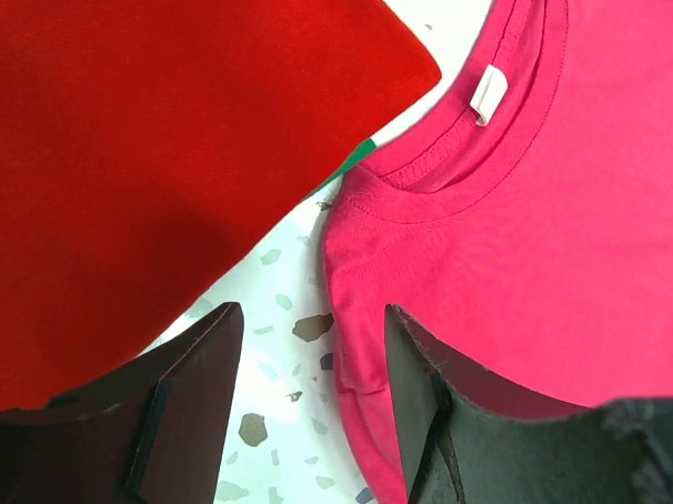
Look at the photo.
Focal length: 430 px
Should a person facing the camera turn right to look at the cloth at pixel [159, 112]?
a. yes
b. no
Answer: a
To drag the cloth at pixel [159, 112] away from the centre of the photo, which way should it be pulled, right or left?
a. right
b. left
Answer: b
